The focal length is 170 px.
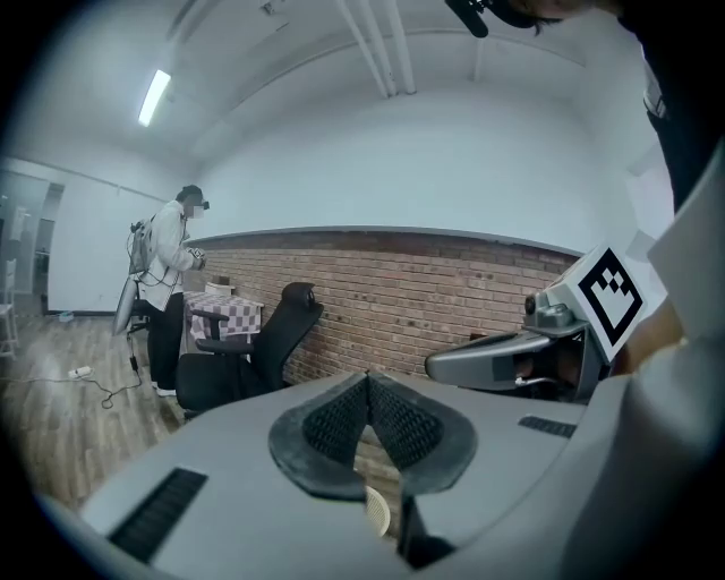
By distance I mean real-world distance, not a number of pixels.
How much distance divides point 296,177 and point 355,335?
141.5cm

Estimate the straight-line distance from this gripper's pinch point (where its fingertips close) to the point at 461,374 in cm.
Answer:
7.4

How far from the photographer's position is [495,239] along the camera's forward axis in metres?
0.87

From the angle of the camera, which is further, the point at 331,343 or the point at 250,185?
the point at 250,185

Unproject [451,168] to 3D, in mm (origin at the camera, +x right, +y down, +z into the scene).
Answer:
(554, -760, 892)

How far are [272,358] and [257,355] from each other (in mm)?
199

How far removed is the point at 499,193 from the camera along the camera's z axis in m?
0.80

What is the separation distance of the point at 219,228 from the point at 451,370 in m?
2.56

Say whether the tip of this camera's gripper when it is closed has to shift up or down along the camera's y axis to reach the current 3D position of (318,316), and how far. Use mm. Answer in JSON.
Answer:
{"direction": "down", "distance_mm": 117}

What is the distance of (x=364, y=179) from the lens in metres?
1.08

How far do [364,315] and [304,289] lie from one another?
0.44 metres

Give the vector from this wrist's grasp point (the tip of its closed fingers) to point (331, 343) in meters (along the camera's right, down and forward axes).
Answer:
(-0.255, 0.371, 1.131)

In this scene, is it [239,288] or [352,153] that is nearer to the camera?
[352,153]

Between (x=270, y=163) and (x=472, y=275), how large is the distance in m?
2.12

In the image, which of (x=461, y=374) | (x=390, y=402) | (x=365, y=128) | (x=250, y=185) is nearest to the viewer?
(x=390, y=402)

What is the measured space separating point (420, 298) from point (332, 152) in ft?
4.40

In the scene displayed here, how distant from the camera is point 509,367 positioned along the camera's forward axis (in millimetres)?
98

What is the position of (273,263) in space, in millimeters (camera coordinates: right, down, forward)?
(-843, -224, 1479)

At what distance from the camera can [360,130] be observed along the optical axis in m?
1.11

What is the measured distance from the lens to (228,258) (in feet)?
5.78

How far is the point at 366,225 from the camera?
1.06 meters

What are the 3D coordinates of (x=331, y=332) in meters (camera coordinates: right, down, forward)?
(-0.246, 0.338, 1.247)

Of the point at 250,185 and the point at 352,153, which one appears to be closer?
the point at 352,153

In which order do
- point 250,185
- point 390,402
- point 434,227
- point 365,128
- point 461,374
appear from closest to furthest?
point 390,402
point 461,374
point 434,227
point 365,128
point 250,185

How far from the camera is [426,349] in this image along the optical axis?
3.371ft

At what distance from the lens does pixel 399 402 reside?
7.3cm

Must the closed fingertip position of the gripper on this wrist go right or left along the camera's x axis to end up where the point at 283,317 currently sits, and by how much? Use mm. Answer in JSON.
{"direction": "left", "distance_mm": 555}
